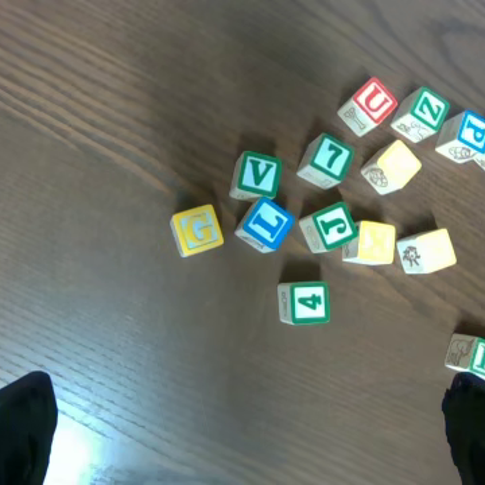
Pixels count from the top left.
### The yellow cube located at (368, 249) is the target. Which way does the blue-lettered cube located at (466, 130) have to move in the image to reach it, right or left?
Left

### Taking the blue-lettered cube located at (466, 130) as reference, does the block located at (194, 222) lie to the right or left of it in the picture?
Left

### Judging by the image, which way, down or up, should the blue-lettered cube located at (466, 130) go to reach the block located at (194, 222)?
Down

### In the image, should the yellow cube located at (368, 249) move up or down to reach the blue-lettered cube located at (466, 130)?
Up

